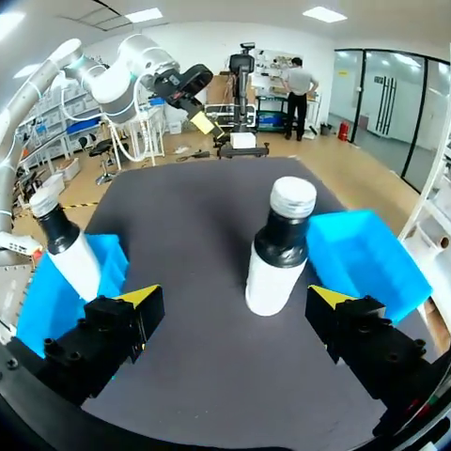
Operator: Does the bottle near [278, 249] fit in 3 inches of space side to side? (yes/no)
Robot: Yes
